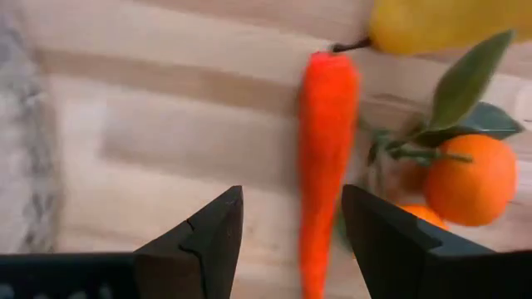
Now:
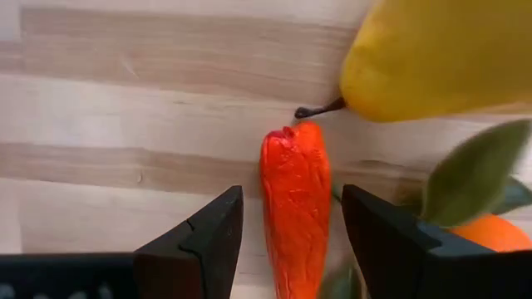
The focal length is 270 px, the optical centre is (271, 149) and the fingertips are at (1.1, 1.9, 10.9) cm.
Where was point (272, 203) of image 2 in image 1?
[309, 127]
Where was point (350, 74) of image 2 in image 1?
[378, 9]
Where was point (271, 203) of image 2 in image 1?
[308, 127]
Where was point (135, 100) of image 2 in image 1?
[203, 27]
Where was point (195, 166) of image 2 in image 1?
[249, 86]
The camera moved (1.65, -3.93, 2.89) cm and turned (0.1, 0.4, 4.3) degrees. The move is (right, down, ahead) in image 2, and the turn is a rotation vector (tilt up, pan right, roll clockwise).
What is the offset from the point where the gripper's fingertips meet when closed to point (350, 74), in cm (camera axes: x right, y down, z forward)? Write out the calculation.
Same point in image 1: (378, 9)
Lens distortion: small
Without the rotation = (378, 9) rotated by (-0.1, -0.4, -4.3) degrees = (365, 2)
Shift in y = 2 - 74 = -72 px
Pixels from centre = 2 - 149 = -147 px
Depth = (focal length * move down - pixels from centre * move ahead) / shift = (270 * (-3.93) - (-147) * 2.89) / (-72) = (-1061.1 - (-424.83)) / (-72) = -636.27 / (-72) = 8.8 cm
Right of the camera = (x - centre x) * depth / focal length = (350 - 271) * 8.8 / 270 = 2.6 cm
Down from the camera = (y - centre y) * depth / focal length = (74 - 149) * 8.8 / 270 = -2.4 cm
From the fingertips = (right, down, depth) - fingertips = (2.6, -2.4, 8.8) - (1.1, 1.9, 10.9) = (1.5, -4.3, -2.1) cm
Between the fingers? no
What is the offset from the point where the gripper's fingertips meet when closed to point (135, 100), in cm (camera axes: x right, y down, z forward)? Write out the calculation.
Same point in image 1: (203, 27)
Lens distortion: small
Without the rotation = (203, 27) rotated by (-0.1, -0.4, -4.3) degrees = (192, 33)
Shift in y = 33 - 100 = -67 px
Pixels from centre = 33 - 149 = -116 px
Depth = (focal length * move down - pixels from centre * move ahead) / shift = (270 * (-3.93) - (-116) * 2.89) / (-67) = (-1061.1 - (-335.24)) / (-67) = -725.86 / (-67) = 10.8 cm
Right of the camera = (x - centre x) * depth / focal length = (135 - 271) * 10.8 / 270 = -5.4 cm
Down from the camera = (y - centre y) * depth / focal length = (100 - 149) * 10.8 / 270 = -2.0 cm
From the fingertips = (right, down, depth) - fingertips = (-5.4, -2.0, 10.8) - (1.1, 1.9, 10.9) = (-6.5, -3.9, -0.1) cm
Between the fingers? no
